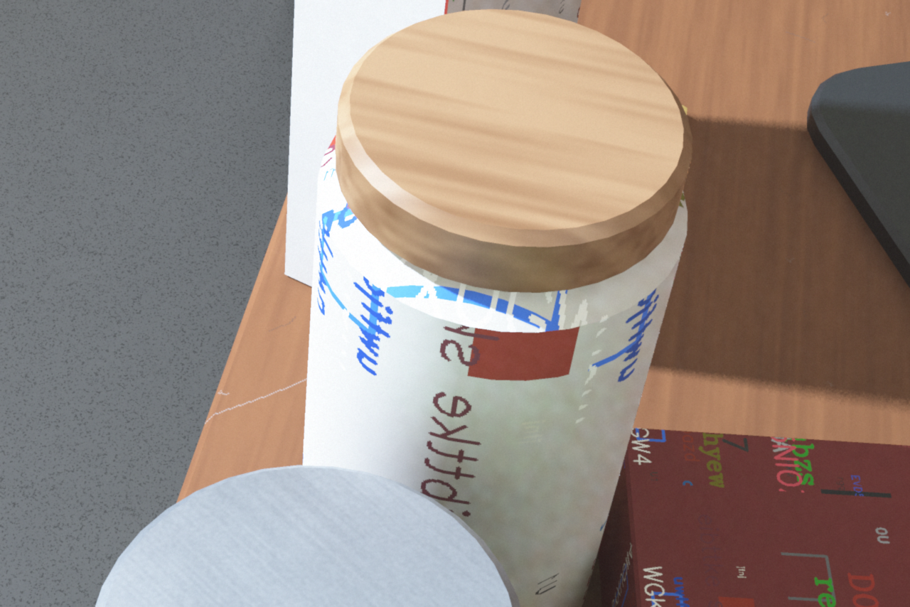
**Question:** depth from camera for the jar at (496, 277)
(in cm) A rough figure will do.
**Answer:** Approx. 28 cm.

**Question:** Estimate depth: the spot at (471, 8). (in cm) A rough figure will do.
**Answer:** Approx. 39 cm.

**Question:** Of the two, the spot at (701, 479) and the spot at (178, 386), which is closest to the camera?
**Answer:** The spot at (701, 479).

